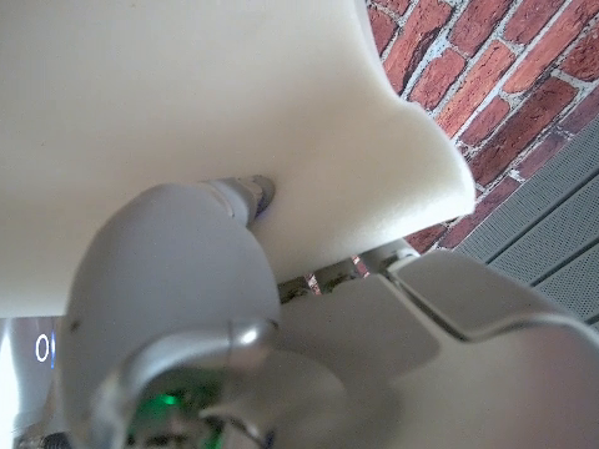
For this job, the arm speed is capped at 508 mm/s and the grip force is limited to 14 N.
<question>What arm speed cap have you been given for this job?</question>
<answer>508 mm/s</answer>
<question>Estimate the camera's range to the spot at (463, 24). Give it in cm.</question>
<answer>~47.4cm</answer>
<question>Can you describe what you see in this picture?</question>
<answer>My grey robotic hand is against a large, smooth cream-coloured object with a wavy edge, with a red brick pattern and a grey panel in the background.</answer>
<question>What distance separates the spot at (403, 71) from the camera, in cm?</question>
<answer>~50.2cm</answer>
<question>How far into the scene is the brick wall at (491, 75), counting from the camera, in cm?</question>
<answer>~52.6cm</answer>
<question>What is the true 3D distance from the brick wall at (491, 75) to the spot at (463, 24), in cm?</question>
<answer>~10.1cm</answer>
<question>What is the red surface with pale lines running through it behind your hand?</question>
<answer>It is a brick wall or a brick-patterned surface.</answer>
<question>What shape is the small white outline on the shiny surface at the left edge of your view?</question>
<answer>It is an upright oval.</answer>
